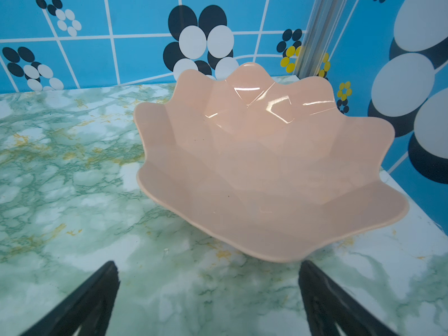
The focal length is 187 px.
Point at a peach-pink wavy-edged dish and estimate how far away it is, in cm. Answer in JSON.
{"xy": [259, 162], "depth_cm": 23.2}
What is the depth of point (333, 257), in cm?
17.0
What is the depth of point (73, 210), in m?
0.20
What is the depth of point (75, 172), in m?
0.23
